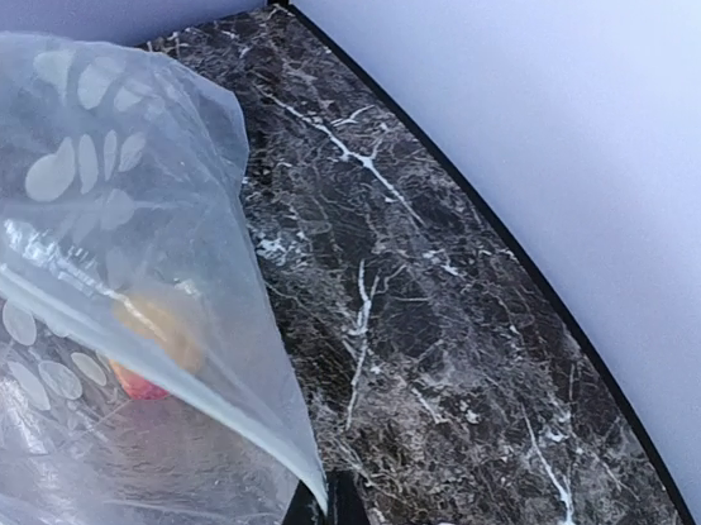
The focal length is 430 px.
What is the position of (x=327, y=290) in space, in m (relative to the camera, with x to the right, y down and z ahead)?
(-0.023, 0.027, 0.426)

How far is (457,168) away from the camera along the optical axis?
55.2 cm

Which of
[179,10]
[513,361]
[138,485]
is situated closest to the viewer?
[138,485]

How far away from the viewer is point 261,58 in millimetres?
558

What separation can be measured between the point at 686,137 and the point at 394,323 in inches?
13.06

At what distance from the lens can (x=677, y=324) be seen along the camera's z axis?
1.201ft

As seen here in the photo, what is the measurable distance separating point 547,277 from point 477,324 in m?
0.128

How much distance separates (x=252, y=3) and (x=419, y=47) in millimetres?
346

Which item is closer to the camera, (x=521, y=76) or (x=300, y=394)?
(x=300, y=394)

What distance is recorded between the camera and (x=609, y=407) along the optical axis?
43.3cm

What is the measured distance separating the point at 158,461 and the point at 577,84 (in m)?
0.461

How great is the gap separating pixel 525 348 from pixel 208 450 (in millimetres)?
353

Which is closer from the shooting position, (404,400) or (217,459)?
(217,459)

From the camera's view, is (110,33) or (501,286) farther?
(110,33)

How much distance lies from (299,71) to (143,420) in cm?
49.7

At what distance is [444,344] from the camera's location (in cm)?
42.7

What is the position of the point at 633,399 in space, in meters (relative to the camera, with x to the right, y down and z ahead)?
(0.356, 0.167, 0.446)

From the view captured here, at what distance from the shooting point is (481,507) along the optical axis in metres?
0.360

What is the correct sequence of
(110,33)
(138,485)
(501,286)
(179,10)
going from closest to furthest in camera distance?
(138,485) < (501,286) < (110,33) < (179,10)

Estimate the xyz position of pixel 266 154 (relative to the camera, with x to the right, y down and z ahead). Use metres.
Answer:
(-0.096, -0.124, 0.484)

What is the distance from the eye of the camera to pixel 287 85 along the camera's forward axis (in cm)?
54.3

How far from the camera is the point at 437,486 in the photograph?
363 millimetres

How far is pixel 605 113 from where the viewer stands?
0.349 metres
